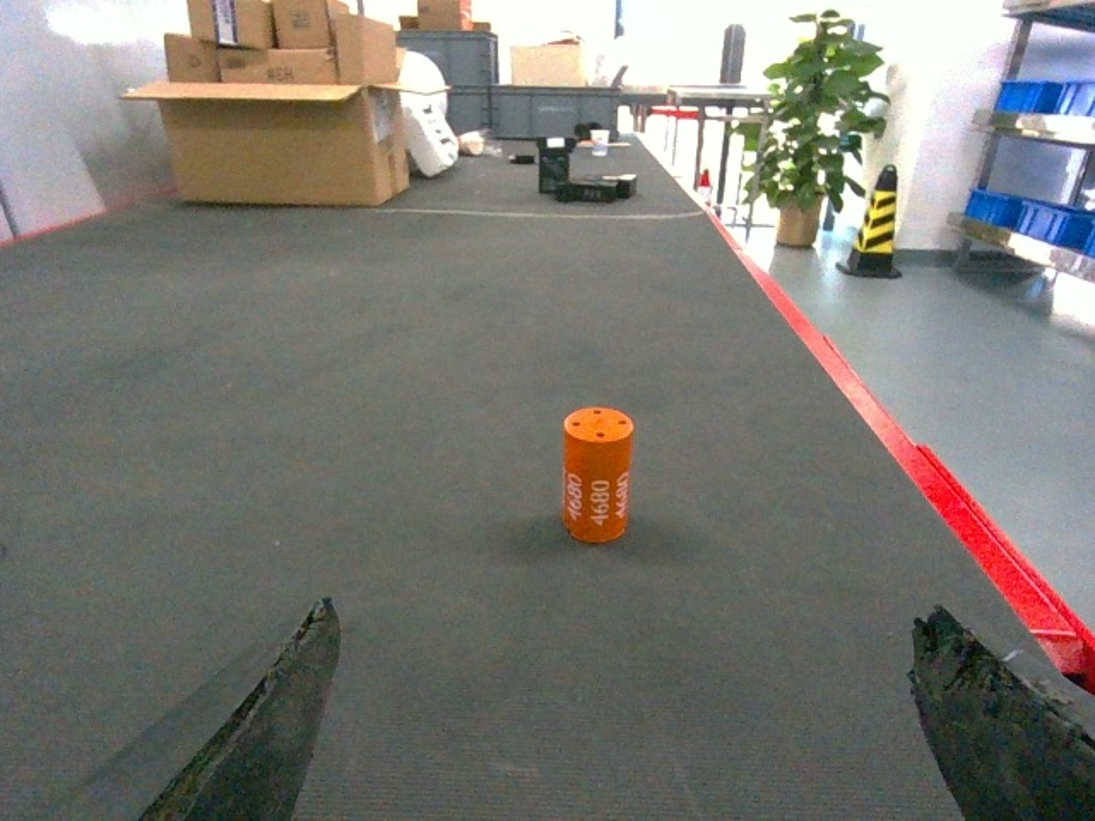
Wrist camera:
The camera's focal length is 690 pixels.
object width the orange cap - 43 mm.
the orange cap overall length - 89 mm.
